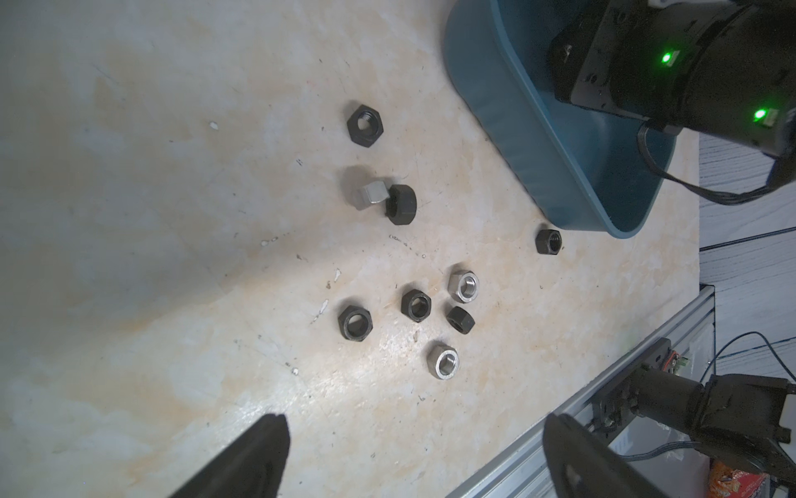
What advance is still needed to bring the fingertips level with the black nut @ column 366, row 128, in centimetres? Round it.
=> 14 centimetres.
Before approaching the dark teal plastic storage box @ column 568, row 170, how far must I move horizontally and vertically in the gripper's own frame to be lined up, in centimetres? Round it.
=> Go 12 centimetres right and 5 centimetres up.
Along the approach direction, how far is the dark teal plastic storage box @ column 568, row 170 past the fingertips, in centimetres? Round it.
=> Still 15 centimetres.
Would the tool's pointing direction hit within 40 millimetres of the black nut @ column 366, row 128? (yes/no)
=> No.
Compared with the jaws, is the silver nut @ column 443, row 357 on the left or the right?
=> Looks like right.
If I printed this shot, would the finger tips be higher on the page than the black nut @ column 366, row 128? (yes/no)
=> No.
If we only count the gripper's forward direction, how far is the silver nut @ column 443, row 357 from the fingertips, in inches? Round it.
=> The silver nut @ column 443, row 357 is 4 inches ahead.
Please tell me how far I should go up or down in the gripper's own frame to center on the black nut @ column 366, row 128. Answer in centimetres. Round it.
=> Move the gripper 8 centimetres up.
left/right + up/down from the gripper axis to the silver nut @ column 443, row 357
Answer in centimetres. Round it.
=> Shift 3 centimetres right and 8 centimetres down.
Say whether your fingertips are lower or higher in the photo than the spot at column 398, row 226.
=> The fingertips are lower in the photo.
